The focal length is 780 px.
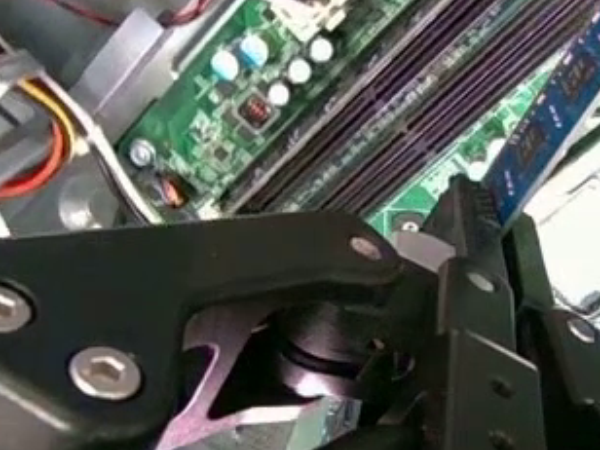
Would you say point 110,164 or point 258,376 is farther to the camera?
point 110,164

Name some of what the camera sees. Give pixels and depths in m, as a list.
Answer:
- ram [587, 67]: 0.157 m

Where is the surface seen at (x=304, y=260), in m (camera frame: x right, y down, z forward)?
(0.001, 0.005, 0.108)

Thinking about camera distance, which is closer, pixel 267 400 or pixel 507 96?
pixel 267 400

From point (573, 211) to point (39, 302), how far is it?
17.6 centimetres

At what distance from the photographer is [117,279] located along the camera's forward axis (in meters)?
0.09

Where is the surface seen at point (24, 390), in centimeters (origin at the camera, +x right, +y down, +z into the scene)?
(-2.4, 1.5, 7.2)

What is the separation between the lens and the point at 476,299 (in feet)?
0.38

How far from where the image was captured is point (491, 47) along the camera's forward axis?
0.21m

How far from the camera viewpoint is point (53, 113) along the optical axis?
22.8 cm

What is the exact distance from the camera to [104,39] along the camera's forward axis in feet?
0.82

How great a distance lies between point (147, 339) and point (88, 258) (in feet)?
0.05

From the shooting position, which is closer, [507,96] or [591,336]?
[591,336]

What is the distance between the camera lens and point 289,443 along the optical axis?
9.16 inches

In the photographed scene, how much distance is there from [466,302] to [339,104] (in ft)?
0.31

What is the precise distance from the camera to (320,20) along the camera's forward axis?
0.648 ft

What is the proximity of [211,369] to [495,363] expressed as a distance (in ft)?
0.12

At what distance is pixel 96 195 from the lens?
0.28 meters
